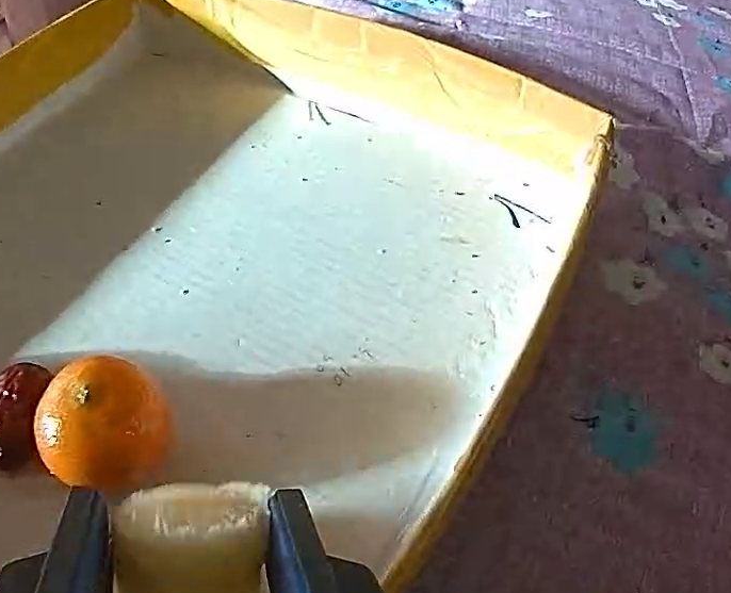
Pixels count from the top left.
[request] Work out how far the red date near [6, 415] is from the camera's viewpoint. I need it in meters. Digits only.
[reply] 0.146
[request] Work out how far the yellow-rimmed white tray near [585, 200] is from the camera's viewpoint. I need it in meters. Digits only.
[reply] 0.184
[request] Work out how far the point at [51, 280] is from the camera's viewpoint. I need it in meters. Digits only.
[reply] 0.199
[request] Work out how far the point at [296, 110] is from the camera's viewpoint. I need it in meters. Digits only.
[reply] 0.266
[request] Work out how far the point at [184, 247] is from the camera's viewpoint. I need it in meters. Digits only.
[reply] 0.212
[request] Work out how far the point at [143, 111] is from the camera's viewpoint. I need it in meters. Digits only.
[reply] 0.261
